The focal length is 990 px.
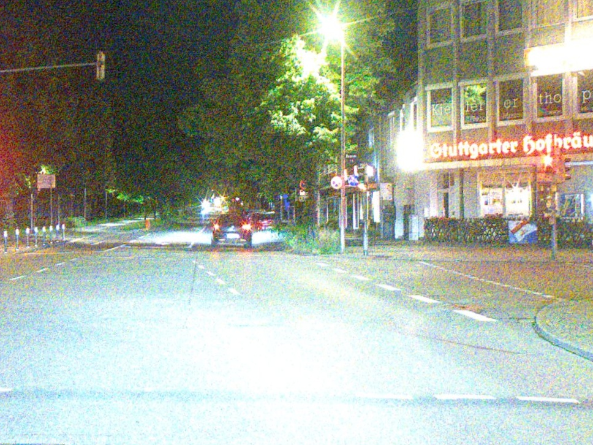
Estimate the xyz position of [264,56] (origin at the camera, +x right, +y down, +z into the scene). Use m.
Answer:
(-1.28, -6.38, 39.85)

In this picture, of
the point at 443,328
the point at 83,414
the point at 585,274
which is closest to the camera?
the point at 83,414

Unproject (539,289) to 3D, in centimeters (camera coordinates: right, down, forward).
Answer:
(485, 128, 2047)

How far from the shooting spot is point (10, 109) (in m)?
55.6

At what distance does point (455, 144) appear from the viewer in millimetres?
40259

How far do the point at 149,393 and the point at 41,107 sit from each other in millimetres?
50461

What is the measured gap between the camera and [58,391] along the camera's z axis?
816 centimetres

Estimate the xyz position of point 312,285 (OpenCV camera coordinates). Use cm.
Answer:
(33, 130, 2179)

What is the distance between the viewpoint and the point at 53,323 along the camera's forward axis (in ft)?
42.7

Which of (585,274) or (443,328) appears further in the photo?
(585,274)

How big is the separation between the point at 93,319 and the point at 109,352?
3274mm

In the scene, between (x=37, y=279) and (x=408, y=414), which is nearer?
(x=408, y=414)

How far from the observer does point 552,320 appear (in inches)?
549

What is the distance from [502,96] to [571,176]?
398 cm

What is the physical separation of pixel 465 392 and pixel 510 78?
3127cm

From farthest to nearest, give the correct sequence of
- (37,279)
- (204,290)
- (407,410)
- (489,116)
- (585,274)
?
(489,116)
(585,274)
(37,279)
(204,290)
(407,410)

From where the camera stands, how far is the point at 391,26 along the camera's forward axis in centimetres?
4041

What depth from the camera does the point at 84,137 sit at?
6783 cm

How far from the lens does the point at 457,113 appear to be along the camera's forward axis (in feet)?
132

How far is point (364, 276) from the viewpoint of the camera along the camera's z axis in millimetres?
24467

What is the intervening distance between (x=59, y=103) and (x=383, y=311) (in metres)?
47.4

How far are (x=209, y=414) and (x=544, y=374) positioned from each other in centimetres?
398

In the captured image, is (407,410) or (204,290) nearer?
(407,410)
